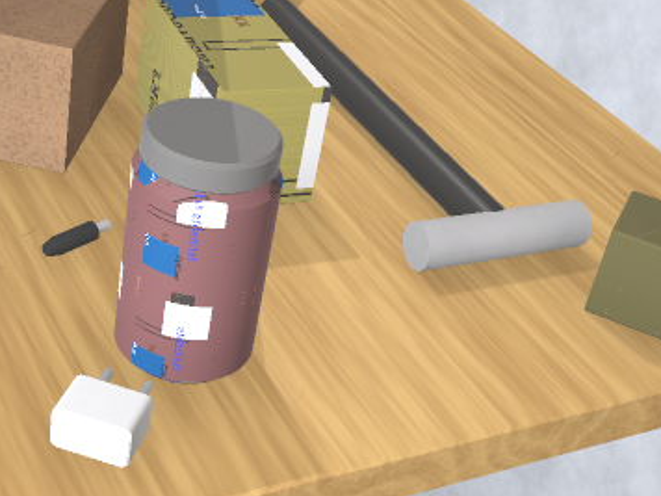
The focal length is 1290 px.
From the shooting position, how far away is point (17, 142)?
0.712 m

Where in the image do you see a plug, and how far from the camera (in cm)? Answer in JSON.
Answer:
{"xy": [103, 418], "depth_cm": 52.8}

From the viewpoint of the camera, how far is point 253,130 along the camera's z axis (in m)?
0.552

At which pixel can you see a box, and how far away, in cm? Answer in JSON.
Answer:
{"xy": [234, 67], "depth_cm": 70.0}

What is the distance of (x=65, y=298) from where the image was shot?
2.054 ft

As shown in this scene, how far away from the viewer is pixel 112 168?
73.4 centimetres

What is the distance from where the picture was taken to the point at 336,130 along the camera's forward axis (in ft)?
2.690

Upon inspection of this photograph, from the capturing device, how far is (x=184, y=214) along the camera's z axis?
532 mm

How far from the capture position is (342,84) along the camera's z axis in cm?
83.3

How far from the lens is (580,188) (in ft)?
2.667
